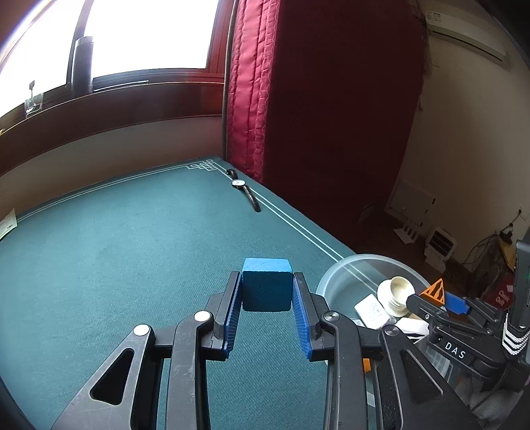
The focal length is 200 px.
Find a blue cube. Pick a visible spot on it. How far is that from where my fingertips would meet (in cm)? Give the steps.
Where the fingertips would meet: pixel (264, 277), depth ~ 13.1 cm
Blue cube: pixel (266, 289), depth ~ 10.9 cm
Ahead = object depth - fingertip depth = 10.9 - 13.1 = -2.2 cm
Right of the fingertips ~ 0.1 cm
Down from the fingertips ~ 0.2 cm
Total distance = sqrt(ahead**2 + right**2 + down**2) = sqrt((-2.2)**2 + 0.1**2 + 0.2**2) = 2.2 cm
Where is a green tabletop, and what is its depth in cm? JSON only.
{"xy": [116, 248], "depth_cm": 25.0}
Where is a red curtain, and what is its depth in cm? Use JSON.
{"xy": [298, 99], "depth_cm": 40.3}
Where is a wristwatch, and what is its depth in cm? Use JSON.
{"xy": [243, 188], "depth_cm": 44.5}
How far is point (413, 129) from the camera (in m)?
1.34
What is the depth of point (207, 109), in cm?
53.4
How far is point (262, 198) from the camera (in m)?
0.42
